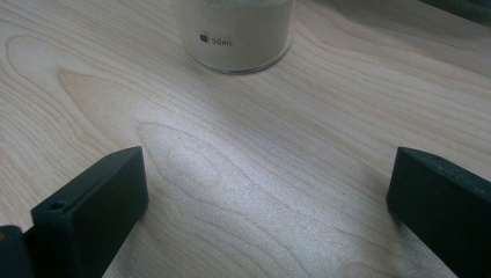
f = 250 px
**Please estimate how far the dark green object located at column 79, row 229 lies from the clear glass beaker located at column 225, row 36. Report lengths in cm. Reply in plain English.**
That's roughly 8.4 centimeters.

